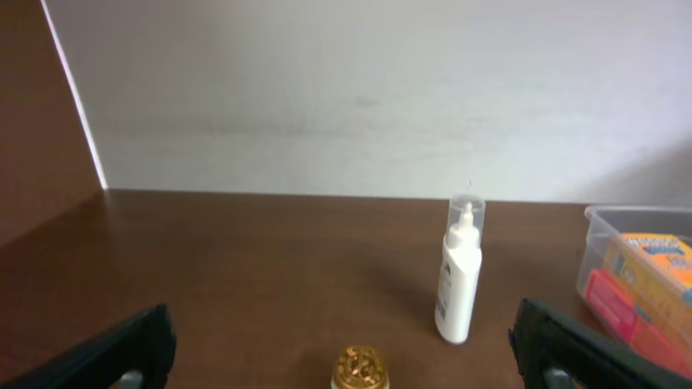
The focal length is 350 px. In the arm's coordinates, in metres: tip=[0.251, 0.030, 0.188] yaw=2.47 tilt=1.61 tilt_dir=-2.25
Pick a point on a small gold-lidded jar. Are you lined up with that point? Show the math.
Small gold-lidded jar: pixel (361, 373)
Spot straight below the gripper: below the picture
Offset right in the picture ~ 0.009 m
Offset up in the picture ~ 0.111 m
Picture right, in the arm's axes = (cos(yaw), sin(yaw)) = (cos(2.47), sin(2.47)) = (-0.783, 0.622)
Picture up, in the arm's axes = (-sin(yaw), cos(yaw)) = (-0.622, -0.783)
Move = offset right * picture right + offset up * picture up = 0.009 * (-0.783, 0.622) + 0.111 * (-0.622, -0.783) = (-0.076, -0.081) m
Goal = tip + move = (0.251, 0.030) + (-0.076, -0.081) = (0.175, -0.051) m
Distance to move = sqrt((-0.076)**2 + (-0.081)**2) = 0.111 m
Lined up (within 0.02 m)? 0.111 >= 0.02, so no
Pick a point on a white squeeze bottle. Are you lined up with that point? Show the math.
White squeeze bottle: pixel (460, 269)
Spot straight below the gripper: below the picture
Offset right in the picture ~ 0.098 m
Offset up in the picture ~ 0.182 m
Picture right, in the arm's axes = (cos(yaw), sin(yaw)) = (cos(2.47), sin(2.47)) = (-0.783, 0.622)
Picture up, in the arm's axes = (-sin(yaw), cos(yaw)) = (-0.622, -0.783)
Move = offset right * picture right + offset up * picture up = 0.098 * (-0.783, 0.622) + 0.182 * (-0.622, -0.783) = (-0.190, -0.082) m
Goal = tip + move = (0.251, 0.030) + (-0.190, -0.082) = (0.061, -0.052) m
Distance to move = sqrt((-0.190)**2 + (-0.082)**2) = 0.207 m
Lined up (within 0.02 m)? 0.207 >= 0.02, so no
